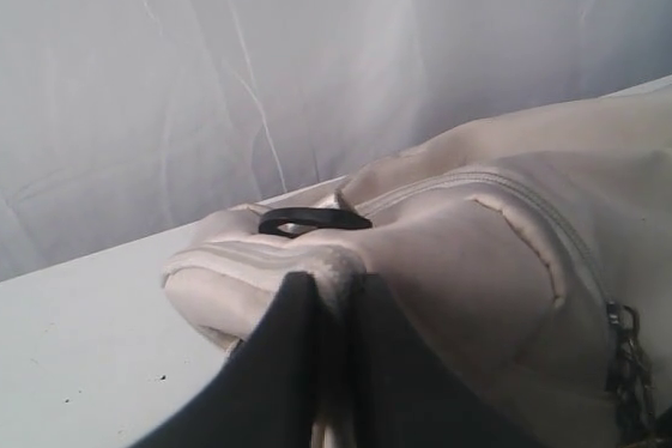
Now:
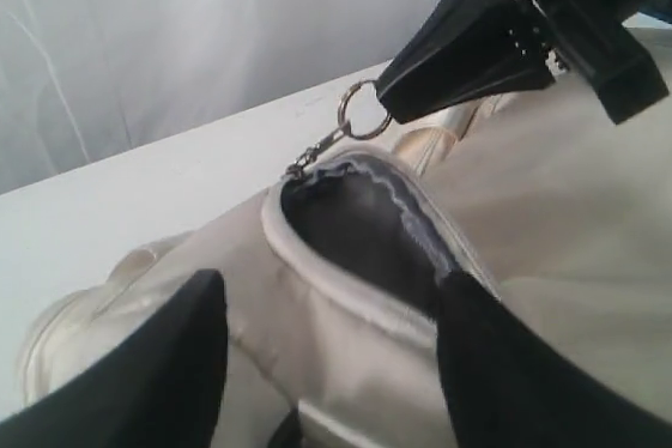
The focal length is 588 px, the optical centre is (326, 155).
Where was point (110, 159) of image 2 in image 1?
[304, 190]
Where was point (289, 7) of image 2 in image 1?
[455, 62]
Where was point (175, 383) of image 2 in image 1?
on the gripper
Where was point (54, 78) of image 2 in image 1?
[265, 126]
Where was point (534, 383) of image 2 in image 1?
on the gripper
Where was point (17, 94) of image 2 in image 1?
[239, 138]
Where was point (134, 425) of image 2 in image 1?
on the gripper
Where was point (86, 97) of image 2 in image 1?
[287, 141]
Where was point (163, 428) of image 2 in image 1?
on the gripper
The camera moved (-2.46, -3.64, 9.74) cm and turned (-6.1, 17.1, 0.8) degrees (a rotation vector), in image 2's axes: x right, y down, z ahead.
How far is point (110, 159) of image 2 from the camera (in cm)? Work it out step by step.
In image 1: (304, 190)
Lens distortion: small
With the camera's turn undone = (304, 190) rotated by (6.1, -17.1, -0.8) degrees = (121, 129)
Shift in y = 129 - 159 = -30 px
Pixels from centre = 129 - 155 = -26 px
Depth = (focal length * move down - pixels from centre * move ahead) / shift = (588 * (-3.64) - (-26) * 9.74) / (-30) = (-2140.32 - (-253.24)) / (-30) = -1887.08 / (-30) = 62.9 cm
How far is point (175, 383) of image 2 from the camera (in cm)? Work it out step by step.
In image 1: it moves with the camera, so can't triangulate
Estimated depth ≈ 8.5 cm
